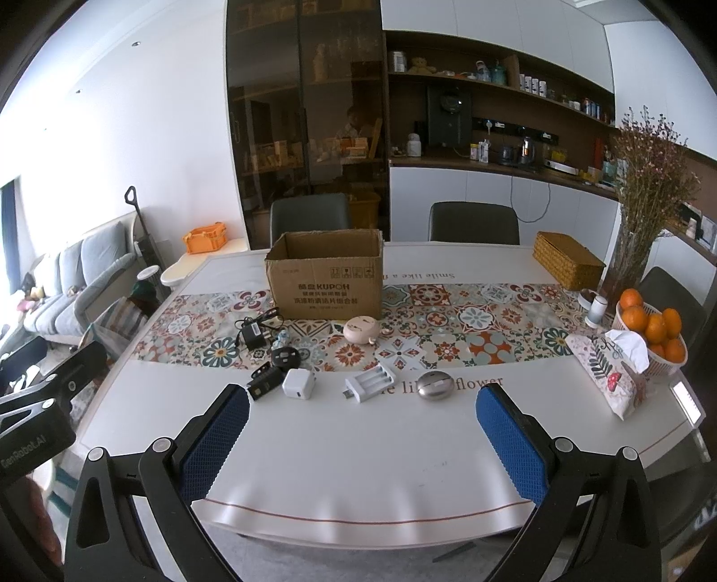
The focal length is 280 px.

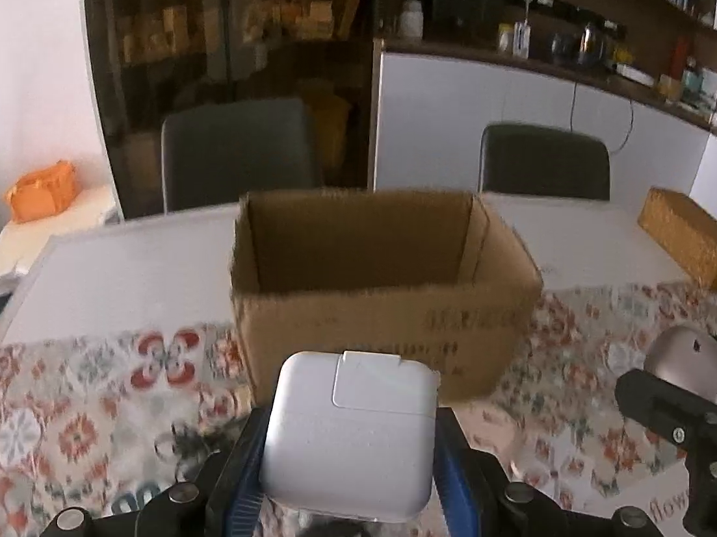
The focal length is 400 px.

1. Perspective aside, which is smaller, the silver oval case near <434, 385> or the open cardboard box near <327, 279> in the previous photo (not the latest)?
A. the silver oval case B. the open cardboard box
A
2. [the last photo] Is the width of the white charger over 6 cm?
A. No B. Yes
A
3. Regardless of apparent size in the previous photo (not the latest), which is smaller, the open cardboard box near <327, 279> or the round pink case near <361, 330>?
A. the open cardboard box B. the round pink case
B
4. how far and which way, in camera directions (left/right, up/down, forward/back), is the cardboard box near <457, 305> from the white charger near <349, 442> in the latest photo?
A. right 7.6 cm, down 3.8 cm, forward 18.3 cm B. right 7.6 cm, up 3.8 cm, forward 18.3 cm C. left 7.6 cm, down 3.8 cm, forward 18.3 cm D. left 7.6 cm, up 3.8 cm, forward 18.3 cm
B
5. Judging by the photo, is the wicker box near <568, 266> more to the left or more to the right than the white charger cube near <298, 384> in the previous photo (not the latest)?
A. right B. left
A
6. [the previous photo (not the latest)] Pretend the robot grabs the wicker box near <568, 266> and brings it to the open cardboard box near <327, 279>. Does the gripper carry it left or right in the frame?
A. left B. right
A
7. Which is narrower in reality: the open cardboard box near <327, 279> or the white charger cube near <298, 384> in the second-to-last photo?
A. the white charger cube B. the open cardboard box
A
